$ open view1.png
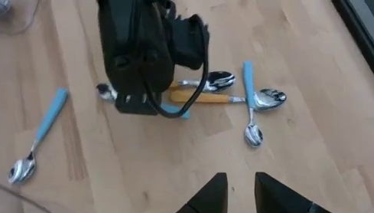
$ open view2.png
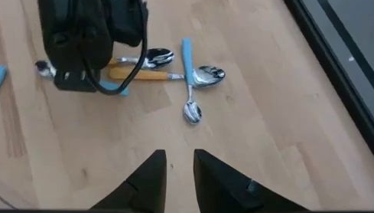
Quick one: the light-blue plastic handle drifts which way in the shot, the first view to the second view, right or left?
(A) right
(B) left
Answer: B
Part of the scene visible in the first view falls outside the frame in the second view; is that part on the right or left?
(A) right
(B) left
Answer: B
